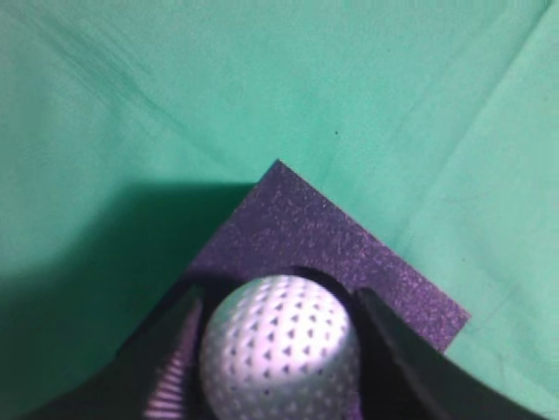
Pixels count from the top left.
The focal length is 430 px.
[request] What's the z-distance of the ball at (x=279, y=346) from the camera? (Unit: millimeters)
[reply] 88 millimeters.
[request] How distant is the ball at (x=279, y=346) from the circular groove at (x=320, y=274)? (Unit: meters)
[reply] 0.05 meters.
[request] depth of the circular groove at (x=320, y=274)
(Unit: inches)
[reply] 5 inches.
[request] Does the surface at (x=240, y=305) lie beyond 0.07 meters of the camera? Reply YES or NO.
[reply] YES.
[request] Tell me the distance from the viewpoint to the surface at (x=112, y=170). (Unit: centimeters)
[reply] 23 centimeters.
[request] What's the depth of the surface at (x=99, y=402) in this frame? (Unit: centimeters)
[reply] 7 centimeters.
